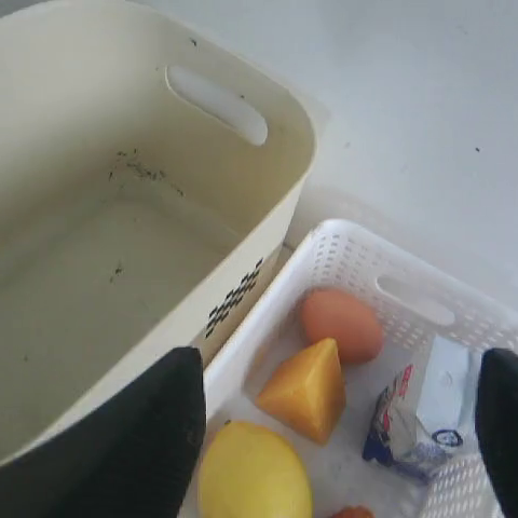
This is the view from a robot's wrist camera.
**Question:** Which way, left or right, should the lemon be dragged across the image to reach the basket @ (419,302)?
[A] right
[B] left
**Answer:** A

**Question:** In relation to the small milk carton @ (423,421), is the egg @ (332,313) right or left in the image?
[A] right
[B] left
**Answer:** B

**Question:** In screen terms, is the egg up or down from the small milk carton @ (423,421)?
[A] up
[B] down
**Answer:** A

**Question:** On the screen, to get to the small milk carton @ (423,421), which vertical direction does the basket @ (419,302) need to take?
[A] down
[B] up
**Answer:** A

